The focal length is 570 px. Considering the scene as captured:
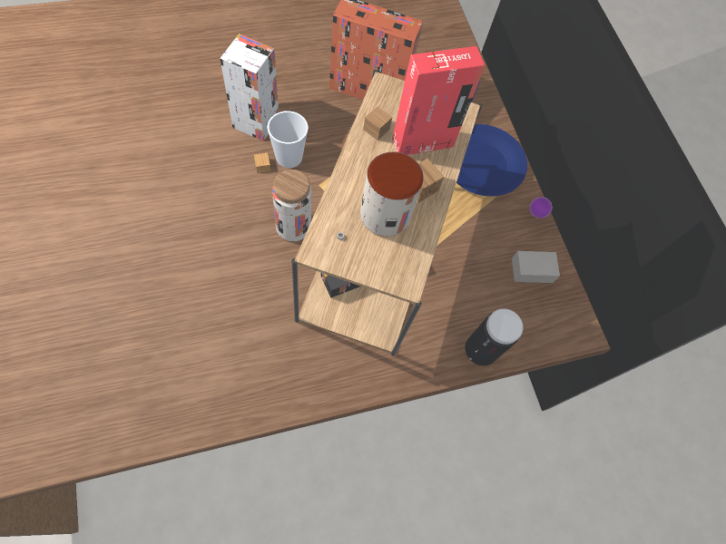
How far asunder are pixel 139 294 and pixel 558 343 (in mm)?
771

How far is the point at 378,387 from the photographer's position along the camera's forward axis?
987mm

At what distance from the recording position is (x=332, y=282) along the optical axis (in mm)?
1009

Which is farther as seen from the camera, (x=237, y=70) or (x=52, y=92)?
(x=52, y=92)

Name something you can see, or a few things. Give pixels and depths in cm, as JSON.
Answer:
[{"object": "box", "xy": [369, 45], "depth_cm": 110.2}, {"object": "plate", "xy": [492, 162], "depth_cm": 120.0}, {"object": "jar", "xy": [494, 336], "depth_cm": 89.4}]

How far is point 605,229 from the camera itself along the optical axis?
1.353 metres

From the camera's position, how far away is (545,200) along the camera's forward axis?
112.7 centimetres

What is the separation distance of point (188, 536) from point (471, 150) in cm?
132.7

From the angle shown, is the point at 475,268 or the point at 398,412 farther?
the point at 398,412

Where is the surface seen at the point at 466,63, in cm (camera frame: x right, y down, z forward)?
(13.5, -27.0, 73.3)

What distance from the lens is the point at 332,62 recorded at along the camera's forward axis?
1.173 m

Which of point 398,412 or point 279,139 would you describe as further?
point 398,412

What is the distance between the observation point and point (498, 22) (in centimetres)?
165.7

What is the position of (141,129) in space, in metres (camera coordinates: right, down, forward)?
(-0.454, -0.293, 1.158)

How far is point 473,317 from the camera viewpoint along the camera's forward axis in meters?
1.057

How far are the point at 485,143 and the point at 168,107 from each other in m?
0.675

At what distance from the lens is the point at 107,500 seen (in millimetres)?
1649

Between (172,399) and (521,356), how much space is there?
24.27 inches
